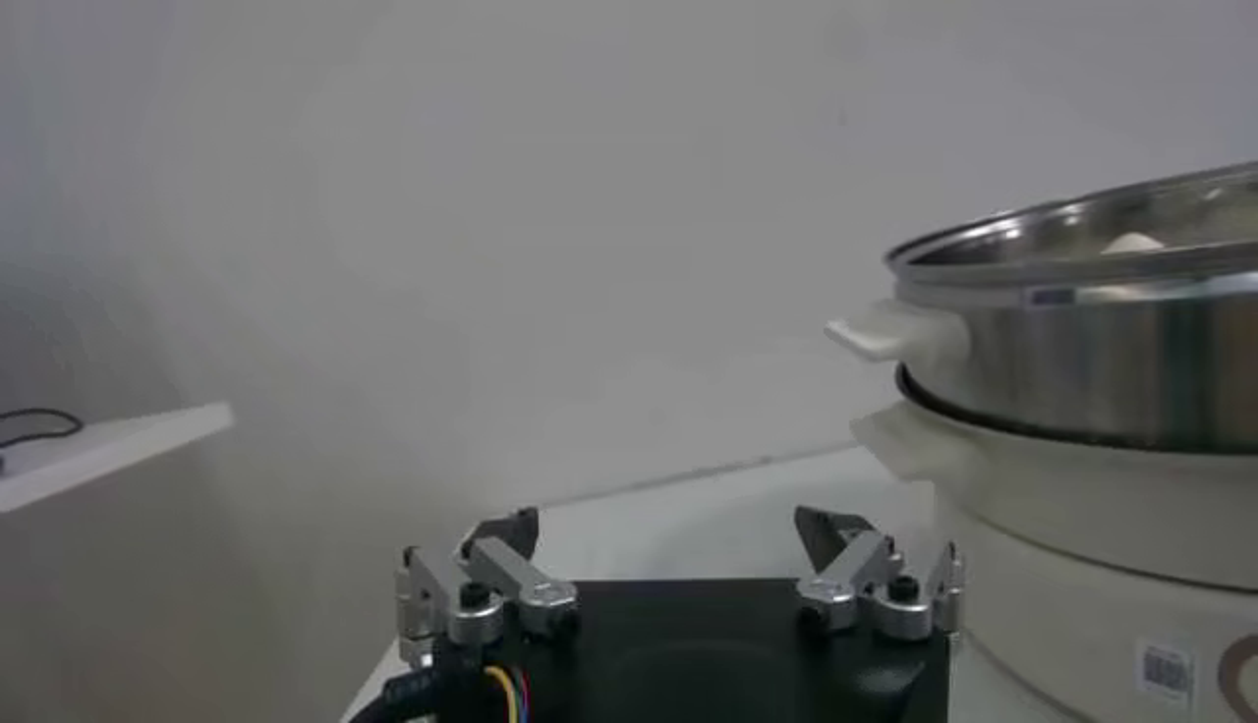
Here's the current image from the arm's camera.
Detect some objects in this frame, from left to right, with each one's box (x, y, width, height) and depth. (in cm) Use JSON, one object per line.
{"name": "white wall shelf", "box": [0, 403, 234, 110], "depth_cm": 38.9}
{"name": "white electric steamer pot", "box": [828, 165, 430, 558], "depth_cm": 24.7}

